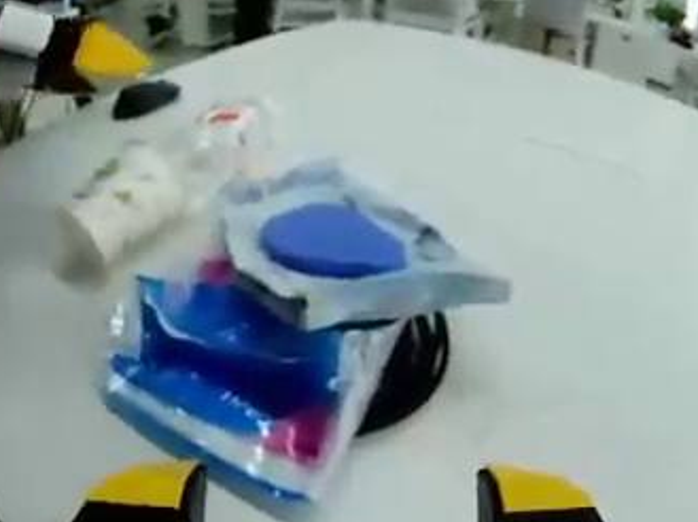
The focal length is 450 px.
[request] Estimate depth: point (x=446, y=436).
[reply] 20.1 cm.
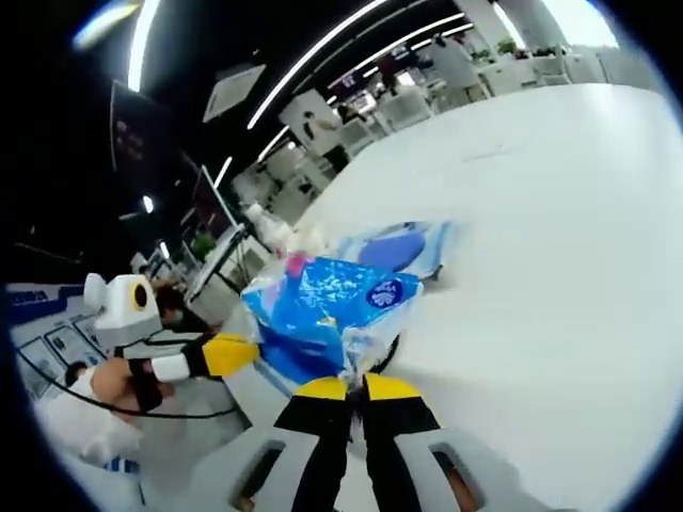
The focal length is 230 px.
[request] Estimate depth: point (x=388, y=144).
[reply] 86.1 cm.
